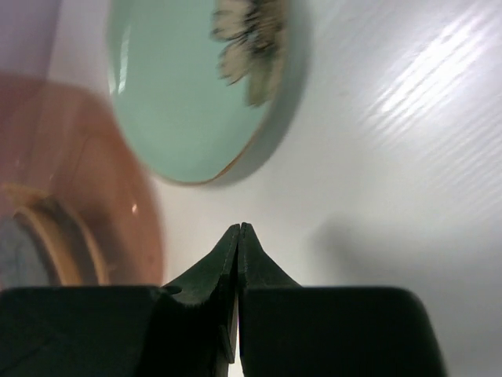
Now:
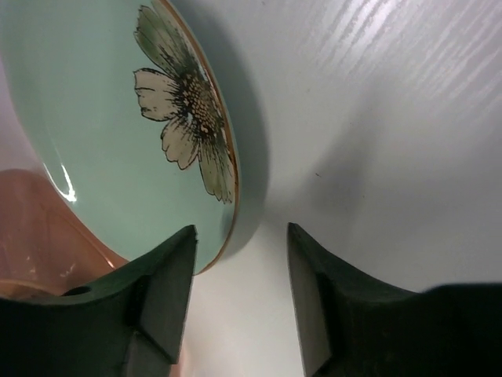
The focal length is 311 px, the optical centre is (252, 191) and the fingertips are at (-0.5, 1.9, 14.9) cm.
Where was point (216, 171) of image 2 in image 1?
[260, 81]
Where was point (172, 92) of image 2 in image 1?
[246, 14]
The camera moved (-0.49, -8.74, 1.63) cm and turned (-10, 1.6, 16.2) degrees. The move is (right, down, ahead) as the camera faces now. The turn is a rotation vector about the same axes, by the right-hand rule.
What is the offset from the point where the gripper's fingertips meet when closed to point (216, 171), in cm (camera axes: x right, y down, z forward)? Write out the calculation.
Same point in image 1: (260, 81)
Lens distortion: small
Corrected for the turn = (260, 81) rotated by (10, -1.6, -16.2) degrees = (210, 19)
Parallax in y = 19 − 171 = -152 px
Pixels from centre = 19 − 191 = -172 px
Depth = (focal length × move down − pixels from centre × move ahead) ÷ parallax = (311 × (-8.74) − (-172) × 1.63) ÷ (-152) = (-2718.14 − (-280.36)) ÷ (-152) = -2437.78 ÷ (-152) = 16.0 cm
Right of the camera = (x − centre x) × depth ÷ focal length = (216 − 252) × 16.0 ÷ 311 = -1.9 cm
Down from the camera = (y − centre y) × depth ÷ focal length = (171 − 191) × 16.0 ÷ 311 = -1.0 cm
From the fingertips = (right, down, depth) − fingertips = (-1.9, -1.0, 16.0) − (-0.5, 1.9, 14.9) = (-1.4, -2.9, 1.1) cm
Is that point where the fingertips would close? no
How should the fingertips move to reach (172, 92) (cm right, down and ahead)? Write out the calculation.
Same point in image 1: (246, 14)
Lens distortion: small
Corrected for the turn = (246, 14) rotated by (10, -1.6, -16.2) degrees = (172, -55)
Parallax in y = -55 − 92 = -147 px
Pixels from centre = -55 − 191 = -246 px
Depth = (focal length × move down − pixels from centre × move ahead) ÷ parallax = (311 × (-8.74) − (-246) × 1.63) ÷ (-147) = (-2718.14 − (-400.98)) ÷ (-147) = -2317.16 ÷ (-147) = 15.8 cm
Right of the camera = (x − centre x) × depth ÷ focal length = (172 − 252) × 15.8 ÷ 311 = -4.1 cm
Down from the camera = (y − centre y) × depth ÷ focal length = (92 − 191) × 15.8 ÷ 311 = -5.0 cm
From the fingertips = (right, down, depth) − fingertips = (-4.1, -5.0, 15.8) − (-0.5, 1.9, 14.9) = (-3.6, -6.9, 0.9) cm
Is that point where the fingertips would close? no
